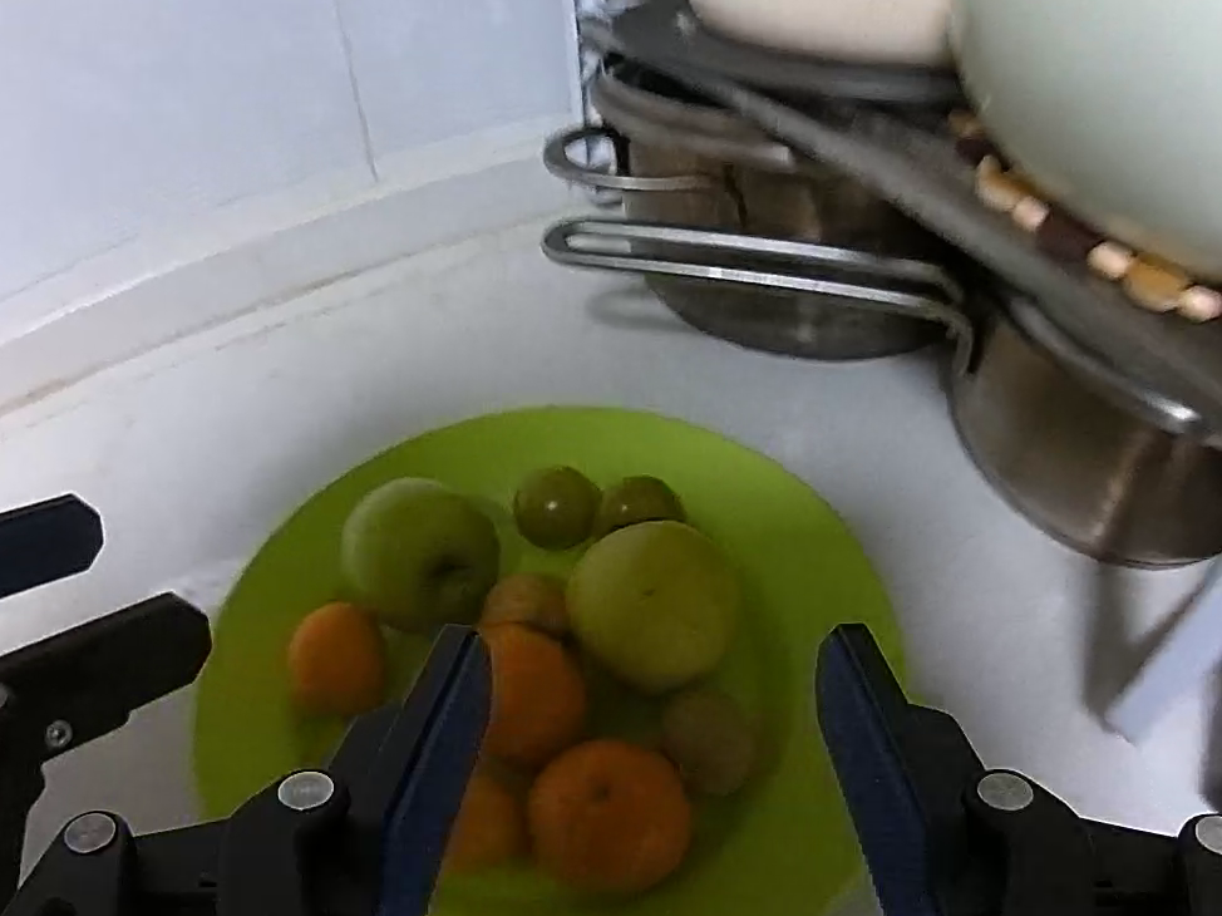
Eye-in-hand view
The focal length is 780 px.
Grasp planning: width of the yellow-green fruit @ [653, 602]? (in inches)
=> Maybe 1.9 inches.
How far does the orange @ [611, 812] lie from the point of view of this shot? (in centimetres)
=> It's 16.6 centimetres away.
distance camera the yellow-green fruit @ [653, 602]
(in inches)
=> The camera is 7.9 inches from the yellow-green fruit @ [653, 602].
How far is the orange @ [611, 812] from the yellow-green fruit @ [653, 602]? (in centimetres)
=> 5.7 centimetres or so.
